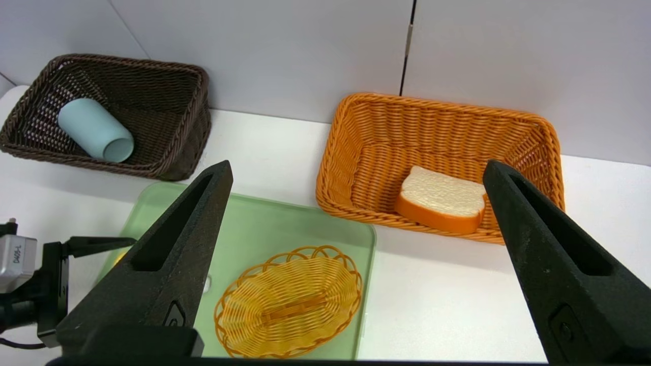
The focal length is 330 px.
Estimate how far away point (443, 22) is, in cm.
36.6
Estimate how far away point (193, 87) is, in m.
0.55
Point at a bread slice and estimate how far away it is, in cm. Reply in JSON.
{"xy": [439, 206], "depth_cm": 38.0}
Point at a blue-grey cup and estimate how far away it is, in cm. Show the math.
Position in the image: (96, 130)
Opposite edges: (80, 147), (111, 115)
Apparent size = √((111 − 80)² + (147 − 115)²) = 45 px
Physical size ≈ 6.9 cm
Depth = focal length × physical size ÷ apparent size = 330 × 6.9 ÷ 45 = 50.6 cm
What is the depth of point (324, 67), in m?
0.47
